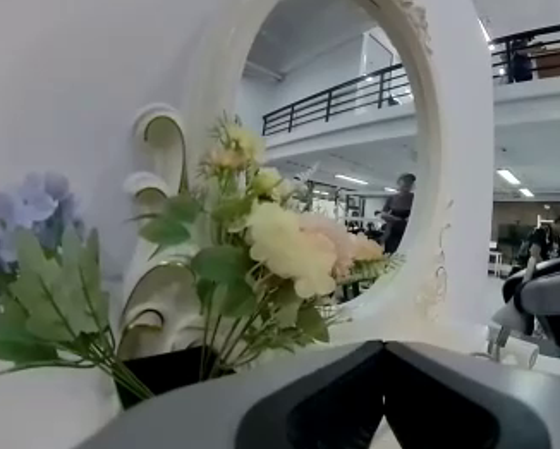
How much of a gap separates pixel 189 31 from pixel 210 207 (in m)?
0.209

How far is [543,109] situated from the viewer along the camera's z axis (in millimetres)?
1616

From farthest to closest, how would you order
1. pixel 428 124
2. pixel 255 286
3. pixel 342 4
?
pixel 428 124 → pixel 342 4 → pixel 255 286

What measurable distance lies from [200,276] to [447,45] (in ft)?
2.562

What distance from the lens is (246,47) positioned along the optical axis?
271 mm

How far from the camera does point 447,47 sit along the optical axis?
1.677 ft

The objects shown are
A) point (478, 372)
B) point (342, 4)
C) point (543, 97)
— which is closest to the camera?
point (478, 372)

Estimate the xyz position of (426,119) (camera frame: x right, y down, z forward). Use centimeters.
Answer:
(32.6, -25.2, 50.7)

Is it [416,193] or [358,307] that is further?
[416,193]

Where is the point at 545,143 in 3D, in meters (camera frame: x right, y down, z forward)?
(3.296, -1.091, 2.051)

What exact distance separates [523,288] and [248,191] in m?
0.227

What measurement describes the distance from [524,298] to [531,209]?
17.731 feet

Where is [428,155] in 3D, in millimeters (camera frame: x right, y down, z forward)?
(335, -165, 518)

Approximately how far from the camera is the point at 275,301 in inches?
8.30

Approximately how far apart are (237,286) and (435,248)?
0.502 metres

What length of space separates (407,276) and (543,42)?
3.790 meters

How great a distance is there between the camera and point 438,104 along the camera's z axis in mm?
482

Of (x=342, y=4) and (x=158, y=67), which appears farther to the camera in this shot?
(x=342, y=4)

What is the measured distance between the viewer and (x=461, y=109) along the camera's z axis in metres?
0.578

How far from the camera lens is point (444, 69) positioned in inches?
19.46

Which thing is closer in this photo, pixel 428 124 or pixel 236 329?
pixel 236 329

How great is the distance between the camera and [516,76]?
198.3 centimetres

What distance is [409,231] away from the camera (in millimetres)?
534
